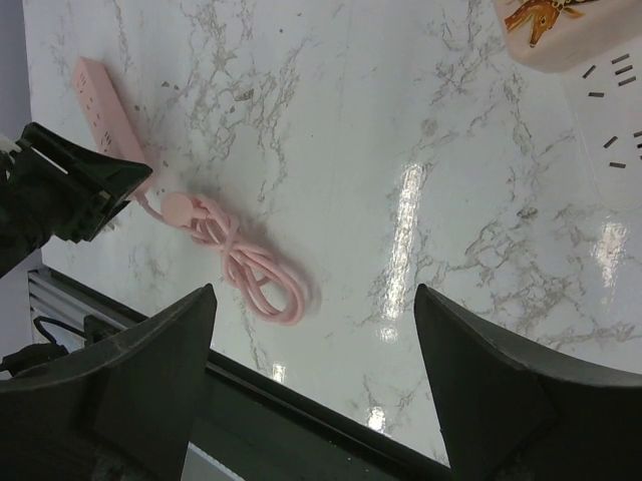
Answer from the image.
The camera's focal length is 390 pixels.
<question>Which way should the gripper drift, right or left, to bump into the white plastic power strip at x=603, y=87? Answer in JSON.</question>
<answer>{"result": "right"}</answer>
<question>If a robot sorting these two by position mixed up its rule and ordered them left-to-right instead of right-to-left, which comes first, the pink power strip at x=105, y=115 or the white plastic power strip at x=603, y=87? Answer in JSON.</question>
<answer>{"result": "the pink power strip"}</answer>
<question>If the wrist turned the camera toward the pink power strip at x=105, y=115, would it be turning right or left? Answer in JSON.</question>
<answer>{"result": "left"}</answer>
